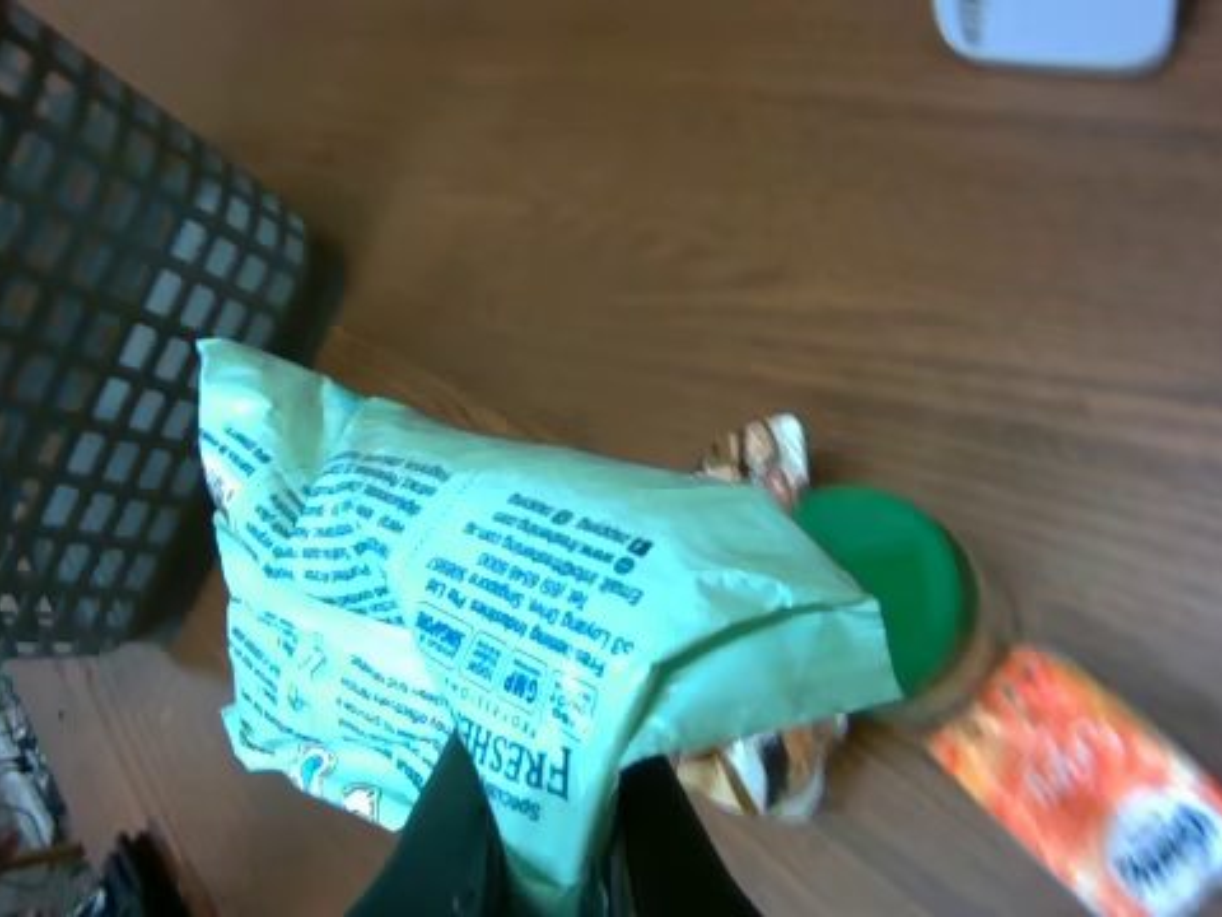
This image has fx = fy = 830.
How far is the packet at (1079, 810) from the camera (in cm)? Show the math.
Physical span ≈ 5.0 cm
Endpoints: (1038, 856), (1152, 732)
Span in pixels = √((1152 - 1038)² + (856 - 732)²) = 168 px
Distance = focal length · physical span / span in pixels = 830 · 5.0 / 168 = 24.7 cm
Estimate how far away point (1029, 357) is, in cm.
31.4
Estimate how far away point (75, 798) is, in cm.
62.9
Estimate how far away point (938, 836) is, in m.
0.29
